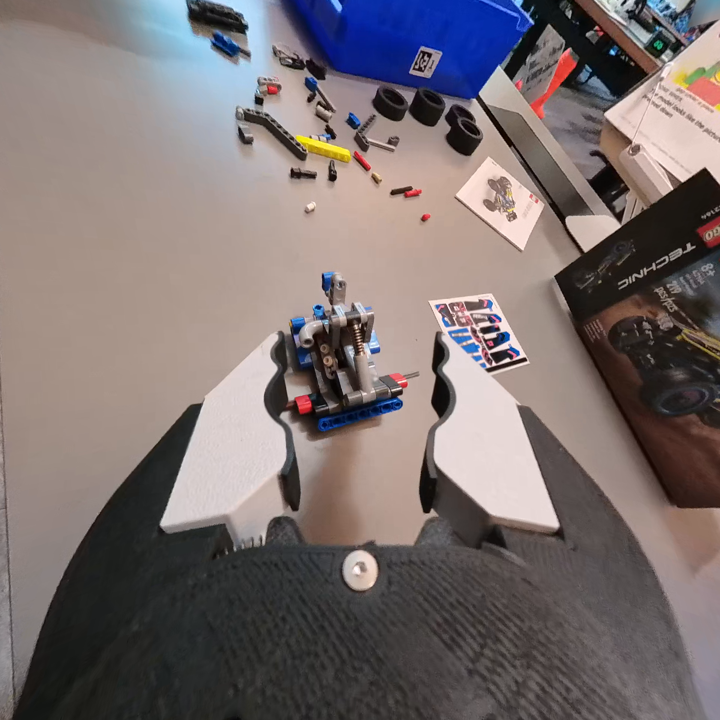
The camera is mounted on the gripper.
Prompt: Range to the spot at pixel <695, 318>? (in cm) Spell it out.
Response: twenty-five centimetres

Prompt: how far between the spot at pixel <25, 535> and the spot at pixel <377, 41>
(in cm) Spell it out.
Response: fifty-four centimetres

Prompt: What is the distance between the spot at pixel <695, 318> and the spot at pixel <624, 297>, measured point to point? (in cm) Spell it out.
Response: six centimetres

Prompt: The spot at pixel <336, 358> and the spot at pixel <377, 41>: which one is nearer to the camera?
Response: the spot at pixel <336, 358>

Prompt: Which lies at a shorter distance from the camera: the spot at pixel <369, 529> or the spot at pixel <518, 215>?
Response: the spot at pixel <369, 529>

Prompt: Judge whether the spot at pixel <624, 297> lies more than 20 centimetres away from the camera. Write 1 for yes and 0 for no.
Response: 1

Prompt: Can you tell how far the spot at pixel <25, 535> is from the camera? (in cm) Spell it out.
Response: thirteen centimetres

